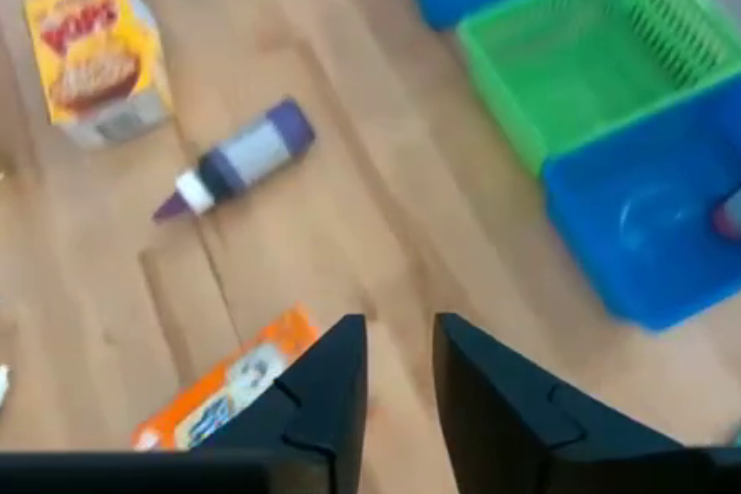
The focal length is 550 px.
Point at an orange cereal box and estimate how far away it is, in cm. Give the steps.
Location: (91, 24)
Edge pixels: (38, 72), (159, 43)
Apparent span = sqrt((159 - 38)^2 + (72 - 43)^2) = 124 px
Real span: about 8.3 cm
Distance = focal length * real span / apparent span = 550 * 8.3 / 124 = 36.8 cm
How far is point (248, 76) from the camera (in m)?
0.411
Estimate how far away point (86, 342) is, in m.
0.352
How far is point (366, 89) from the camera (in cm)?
40.3
